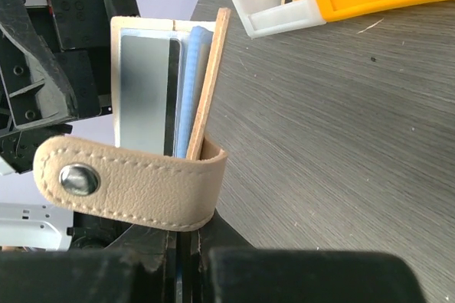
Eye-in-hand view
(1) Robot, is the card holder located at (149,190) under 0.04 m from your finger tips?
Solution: no
